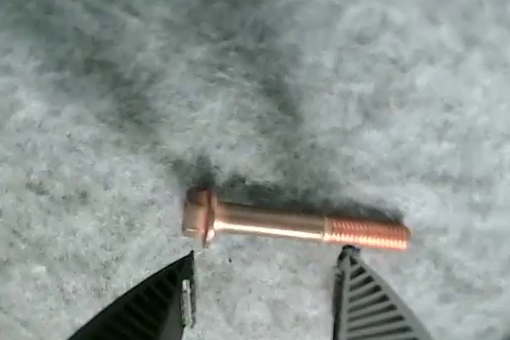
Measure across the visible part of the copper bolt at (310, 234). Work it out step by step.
Real span ≈ 7.9 cm
Opposite edges: (183, 213), (398, 250)
Span in pixels = √((398 − 183)² + (250 − 213)²) = 218 px
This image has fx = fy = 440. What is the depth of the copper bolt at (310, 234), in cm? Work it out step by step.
Distance from the camera = focal length × real span / span in pixels = 440 × 7.9 / 218 = 15.9 cm
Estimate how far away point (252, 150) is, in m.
0.156
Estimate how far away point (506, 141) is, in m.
0.152
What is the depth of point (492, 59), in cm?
14.1
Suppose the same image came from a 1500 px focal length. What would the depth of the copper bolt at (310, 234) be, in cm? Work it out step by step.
Distance from the camera = focal length × real span / span in pixels = 1500 × 7.9 / 218 = 54.4 cm
